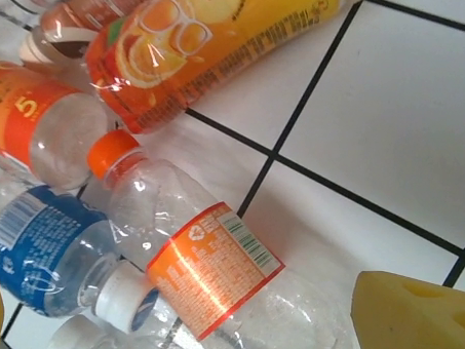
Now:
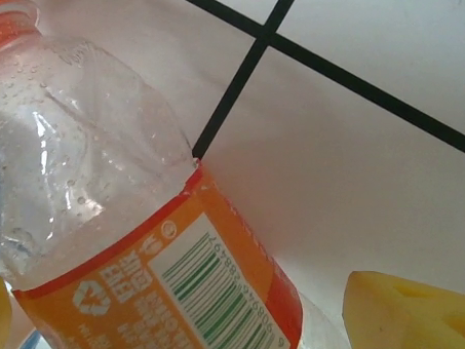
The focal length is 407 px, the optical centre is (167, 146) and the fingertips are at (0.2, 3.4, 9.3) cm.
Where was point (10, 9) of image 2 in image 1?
[136, 151]
